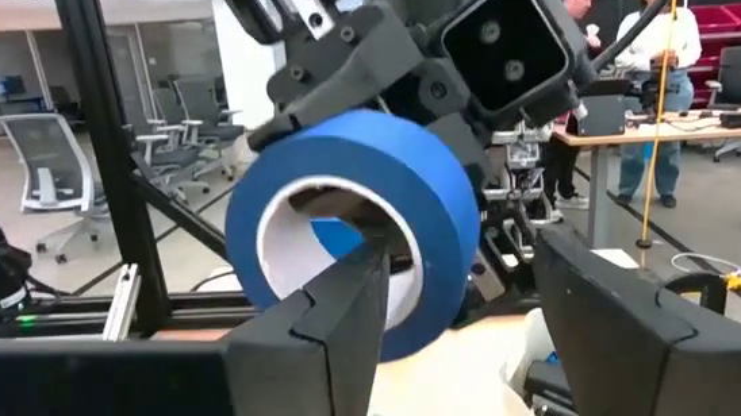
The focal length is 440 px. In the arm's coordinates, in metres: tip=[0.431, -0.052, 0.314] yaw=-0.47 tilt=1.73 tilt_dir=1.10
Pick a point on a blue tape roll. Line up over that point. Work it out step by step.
Blue tape roll: at (367, 153)
Spot straight below the gripper: (460, 250)
Error right in the image ≈ -0.020 m
Error up in the image ≈ -0.014 m (measured in the arm's xy plane; from this camera angle, the point appears above the landing spot)
Image right, in the arm's axes = (cos(yaw), sin(yaw)) = (cos(-0.47), sin(-0.47)) = (0.892, -0.453)
Image up, in the arm's axes = (-sin(yaw), cos(yaw)) = (0.453, 0.892)
Move = error right * image right + error up * image up = -0.020 * (0.892, -0.453) + (-0.014) * (0.453, 0.892) = (-0.024, -0.003) m
Target = tip + move = (0.431, -0.052) + (-0.024, -0.003) = (0.407, -0.055) m
Distance to move = sqrt((-0.024)^2 + (-0.003)^2) = 0.024 m
Lined up to begin with (within 0.02 m)? 0.024 >= 0.02, so no
